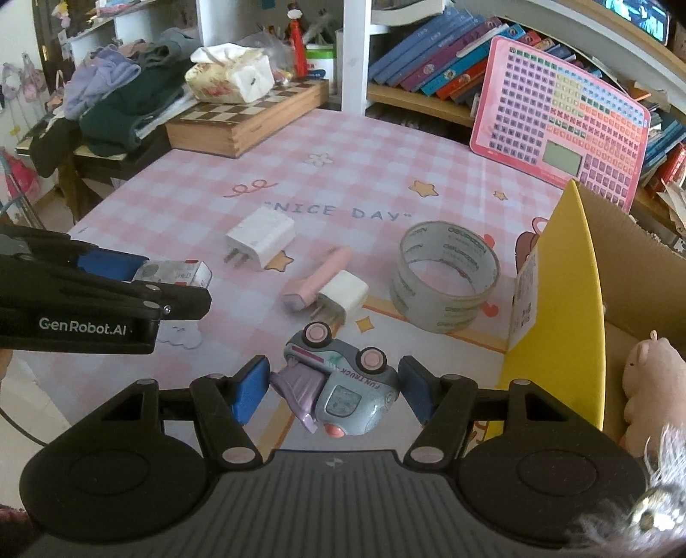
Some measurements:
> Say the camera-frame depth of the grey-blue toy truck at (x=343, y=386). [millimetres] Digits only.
127
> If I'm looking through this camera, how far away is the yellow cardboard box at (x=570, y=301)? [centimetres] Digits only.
14.0
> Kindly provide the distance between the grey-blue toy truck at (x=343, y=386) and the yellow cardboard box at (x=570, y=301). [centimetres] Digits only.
13.2
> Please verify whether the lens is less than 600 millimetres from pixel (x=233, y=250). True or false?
True.
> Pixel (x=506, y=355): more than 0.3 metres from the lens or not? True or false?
False.
